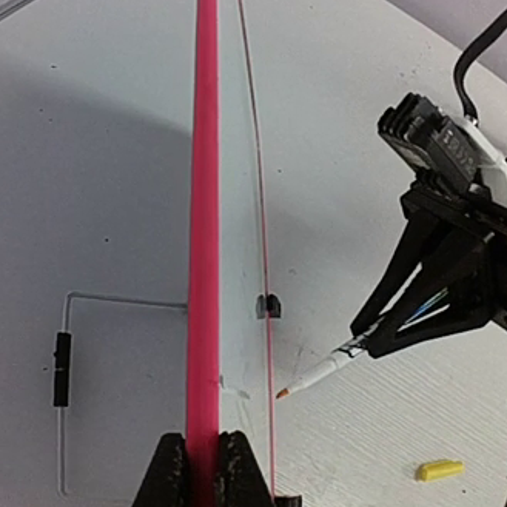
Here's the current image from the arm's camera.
For an arm entering from the left edge of the camera's view, which of the marker at 342,355 or the yellow cap at 443,469 is first in line?
Options: the marker | the yellow cap
the marker
If objects were handed over in order from the top of the image to the bottom, which of the yellow cap at 443,469 or the marker at 342,355 would be handed over first?
Options: the marker | the yellow cap
the marker
Making a two-panel strip of the marker at 342,355 and the yellow cap at 443,469 arranged as they are in the photo, which panel goes on the left, the yellow cap at 443,469 or the marker at 342,355?
Options: the marker | the yellow cap
the marker
Trimming the image upward from its lower edge, which of the yellow cap at 443,469 or the marker at 342,355 is the first to be trimmed off?
Options: the marker | the yellow cap
the yellow cap
